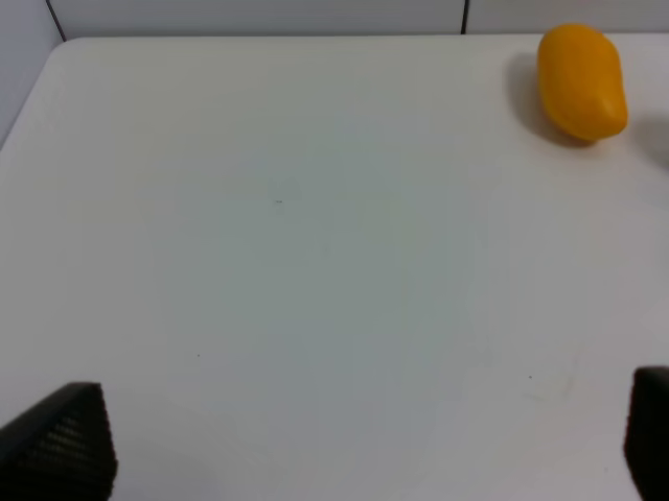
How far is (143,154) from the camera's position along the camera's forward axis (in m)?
0.509

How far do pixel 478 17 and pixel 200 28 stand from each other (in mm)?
261

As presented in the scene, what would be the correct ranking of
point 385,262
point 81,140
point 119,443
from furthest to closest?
point 81,140 > point 385,262 > point 119,443

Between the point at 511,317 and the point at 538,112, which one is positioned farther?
the point at 538,112

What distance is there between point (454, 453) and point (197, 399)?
0.151 m

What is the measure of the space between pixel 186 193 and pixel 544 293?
0.880 feet

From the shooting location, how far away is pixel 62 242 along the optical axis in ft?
1.480

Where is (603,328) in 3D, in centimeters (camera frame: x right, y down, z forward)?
(16.6, 4.7, 40.4)

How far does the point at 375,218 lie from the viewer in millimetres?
464

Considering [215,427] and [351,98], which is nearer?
[215,427]

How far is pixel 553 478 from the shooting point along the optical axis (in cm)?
34.4

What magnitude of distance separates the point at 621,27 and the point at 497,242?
0.990 feet

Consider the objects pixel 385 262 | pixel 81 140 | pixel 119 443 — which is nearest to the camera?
pixel 119 443

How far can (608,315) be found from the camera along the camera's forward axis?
410 millimetres

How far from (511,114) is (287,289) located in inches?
10.10

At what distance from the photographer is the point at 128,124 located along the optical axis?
1.747 feet

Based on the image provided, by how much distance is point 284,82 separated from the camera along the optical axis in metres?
0.569

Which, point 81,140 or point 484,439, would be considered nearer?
point 484,439

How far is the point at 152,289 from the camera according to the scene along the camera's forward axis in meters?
0.424

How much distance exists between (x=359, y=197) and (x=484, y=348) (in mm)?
152

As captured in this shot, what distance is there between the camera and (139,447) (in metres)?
0.356

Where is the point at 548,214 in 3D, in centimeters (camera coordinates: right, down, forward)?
(15.2, -2.9, 46.6)

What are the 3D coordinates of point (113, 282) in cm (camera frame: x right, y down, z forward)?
(-15.2, 1.9, 42.8)
